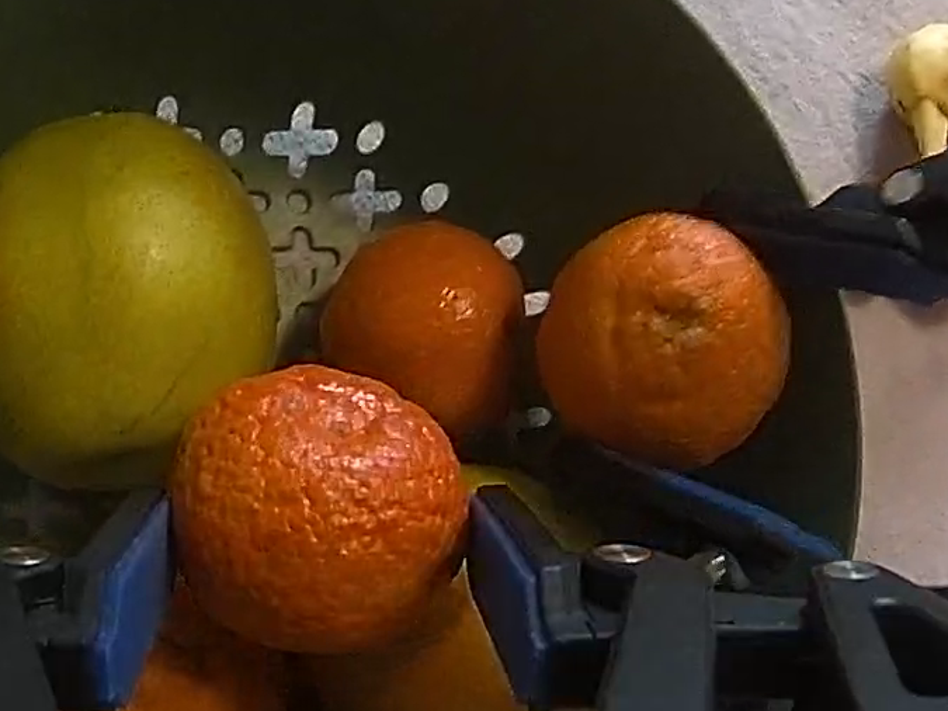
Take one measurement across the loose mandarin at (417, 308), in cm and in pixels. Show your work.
Physical size ≈ 3.8 cm
Edges: (347, 266), (514, 367)
Size in pixels = sqrt((514 - 347)^2 + (367 - 266)^2) = 195 px
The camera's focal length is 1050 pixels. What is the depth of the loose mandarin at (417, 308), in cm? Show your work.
Distance = focal length * physical size / size in pixels = 1050 * 3.8 / 195 = 20.5 cm
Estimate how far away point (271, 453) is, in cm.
13.8
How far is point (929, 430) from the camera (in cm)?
27.6
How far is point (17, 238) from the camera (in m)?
0.16
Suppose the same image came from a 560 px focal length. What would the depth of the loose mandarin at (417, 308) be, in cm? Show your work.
Distance = focal length * physical size / size in pixels = 560 * 3.8 / 195 = 10.9 cm
